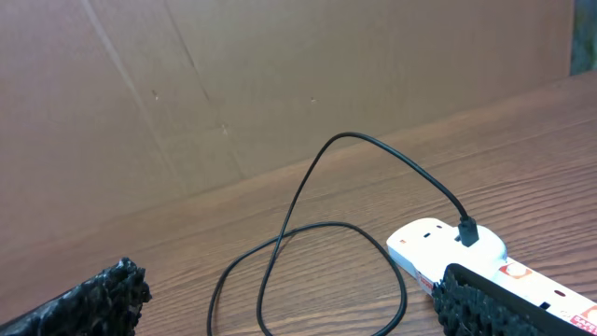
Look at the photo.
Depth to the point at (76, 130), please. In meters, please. about 0.627 metres
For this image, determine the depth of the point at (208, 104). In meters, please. about 0.597 metres
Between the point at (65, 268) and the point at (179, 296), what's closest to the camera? the point at (179, 296)
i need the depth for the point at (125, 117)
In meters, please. about 0.612 metres
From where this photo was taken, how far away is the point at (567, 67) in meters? about 0.548 metres
